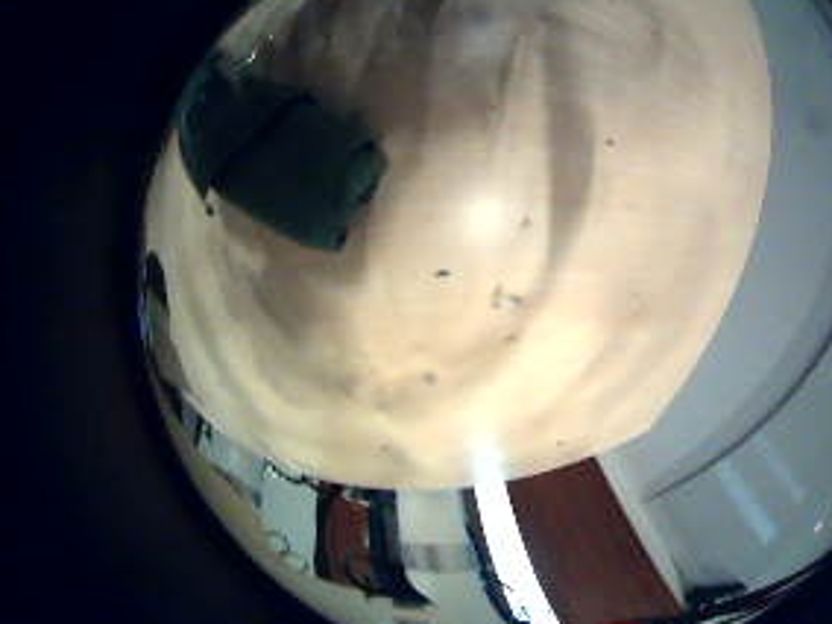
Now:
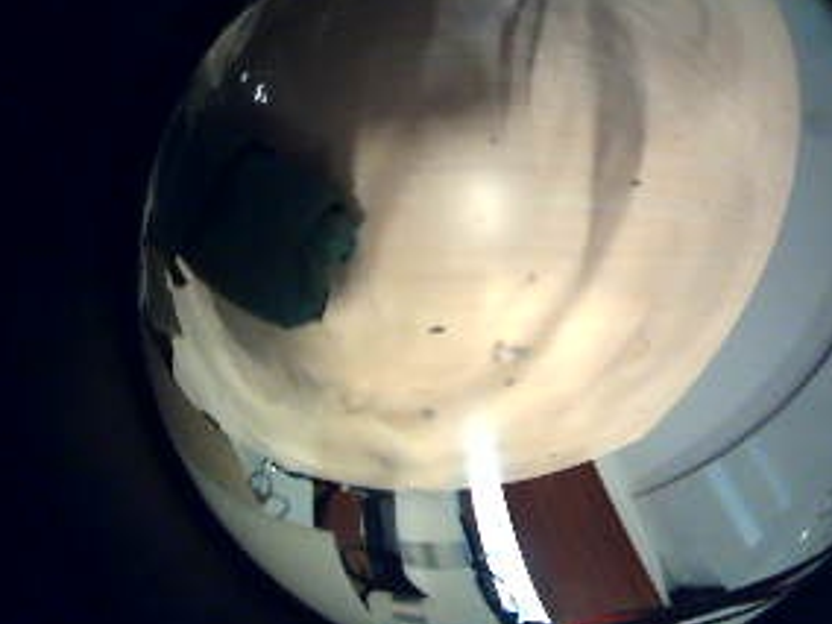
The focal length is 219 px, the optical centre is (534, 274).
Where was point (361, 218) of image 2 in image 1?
[385, 164]
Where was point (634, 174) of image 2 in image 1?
[609, 134]
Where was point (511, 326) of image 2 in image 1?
[509, 271]
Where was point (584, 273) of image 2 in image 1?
[574, 222]
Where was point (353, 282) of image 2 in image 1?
[369, 224]
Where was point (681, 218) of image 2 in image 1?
[658, 176]
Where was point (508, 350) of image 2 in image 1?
[507, 297]
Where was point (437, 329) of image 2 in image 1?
[442, 273]
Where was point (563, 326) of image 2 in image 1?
[558, 276]
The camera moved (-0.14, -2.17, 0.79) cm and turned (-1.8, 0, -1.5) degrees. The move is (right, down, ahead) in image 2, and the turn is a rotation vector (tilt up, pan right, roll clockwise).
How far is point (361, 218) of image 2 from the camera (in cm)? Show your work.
Same point in image 1: (385, 164)
Lens distortion: too large to triangulate
Depth ≈ 4.3 cm
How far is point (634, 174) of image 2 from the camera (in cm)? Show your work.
Same point in image 1: (609, 134)
Lens distortion: too large to triangulate
Depth ≈ 5.9 cm
